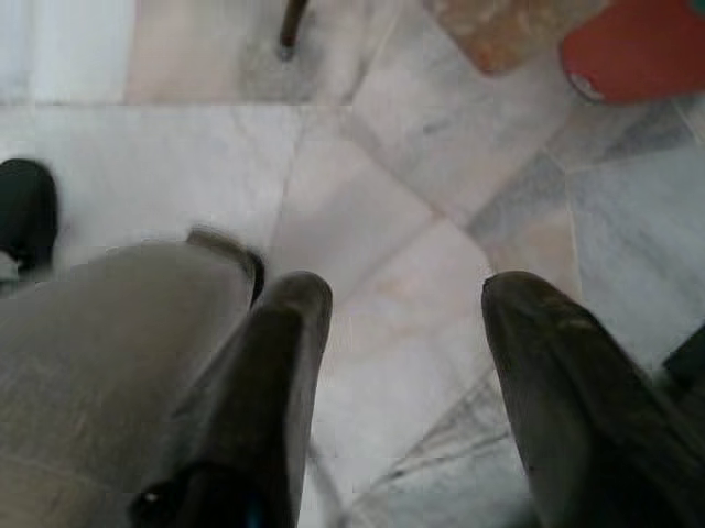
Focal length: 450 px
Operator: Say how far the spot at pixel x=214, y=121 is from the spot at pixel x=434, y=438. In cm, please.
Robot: Close to 54.2 cm.
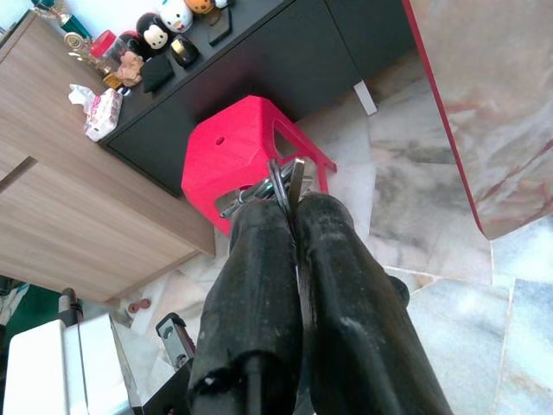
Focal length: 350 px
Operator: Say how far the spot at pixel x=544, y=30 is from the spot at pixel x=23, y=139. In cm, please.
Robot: Close to 105.8 cm.
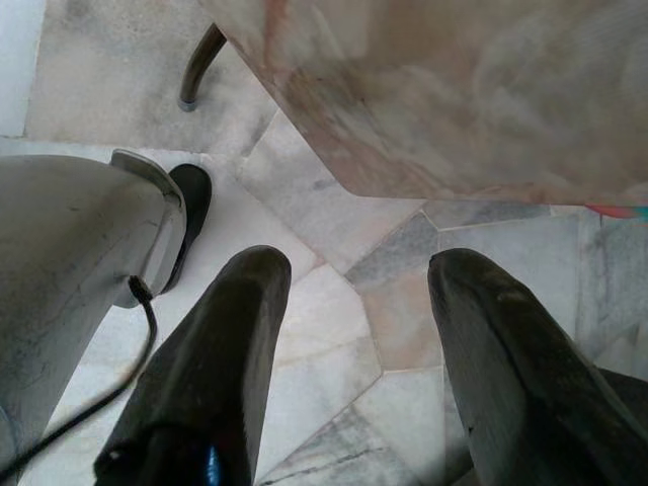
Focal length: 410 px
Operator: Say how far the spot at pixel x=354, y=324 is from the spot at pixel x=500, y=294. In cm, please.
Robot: Close to 61.8 cm.
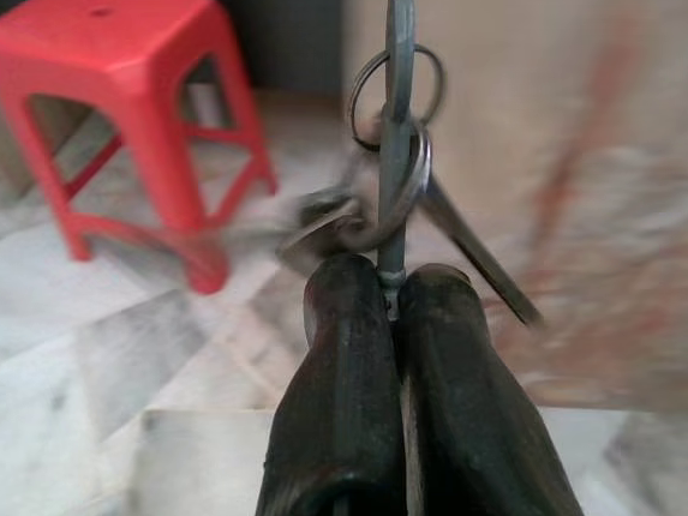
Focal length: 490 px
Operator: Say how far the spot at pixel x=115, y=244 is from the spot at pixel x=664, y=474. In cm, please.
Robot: Close to 107.0 cm.
